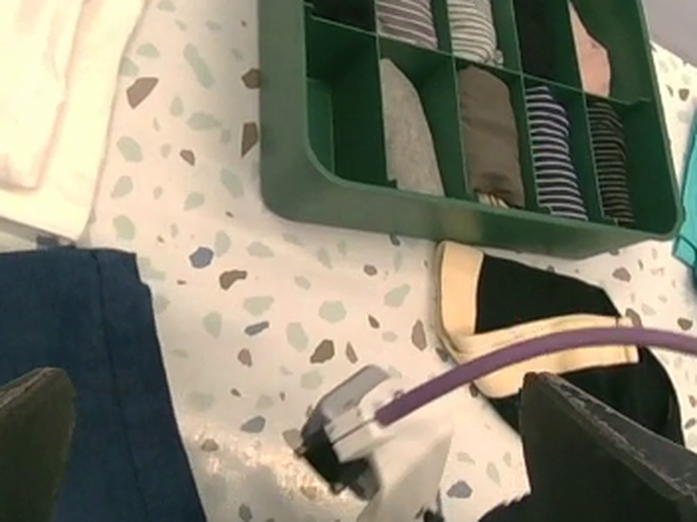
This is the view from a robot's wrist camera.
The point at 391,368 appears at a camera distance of 503 mm.
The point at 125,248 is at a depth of 442 mm.
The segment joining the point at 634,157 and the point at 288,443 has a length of 343 mm.
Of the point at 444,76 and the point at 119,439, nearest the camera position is the point at 119,439.
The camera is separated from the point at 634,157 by 590 mm.
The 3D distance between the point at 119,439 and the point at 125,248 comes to 109 mm.
